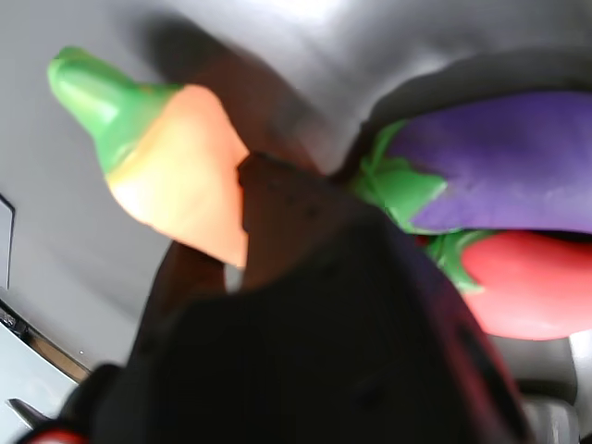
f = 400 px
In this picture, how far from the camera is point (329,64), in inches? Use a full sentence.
Point (329,64) has a depth from the camera of 3.8 inches.
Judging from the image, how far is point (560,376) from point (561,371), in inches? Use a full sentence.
The 3D distance between point (560,376) and point (561,371) comes to 0.3 inches.
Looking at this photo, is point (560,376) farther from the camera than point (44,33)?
yes
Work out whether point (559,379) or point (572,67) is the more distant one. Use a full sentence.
Given point (559,379) and point (572,67), the farther one from the lens is point (559,379).
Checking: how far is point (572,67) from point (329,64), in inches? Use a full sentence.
The distance of point (572,67) from point (329,64) is about 2.7 inches.
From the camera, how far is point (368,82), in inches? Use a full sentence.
From the viewpoint of this photo, point (368,82) is 3.8 inches away.
